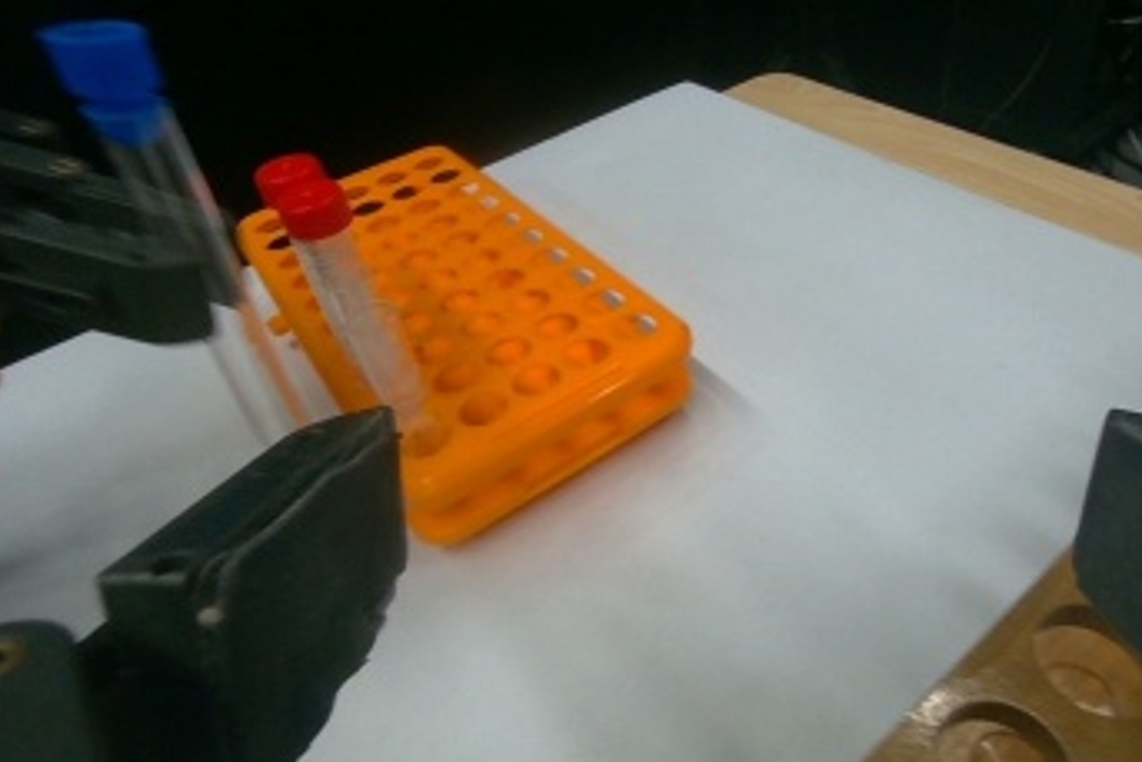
the orange rack seen at (551, 347) z distance from camera (centimeters): 28.0
the red cap seen at (314, 207) depth (from camera) (centimeters): 22.0
the red cap seen at (314, 207) breadth (centimeters): 1.9
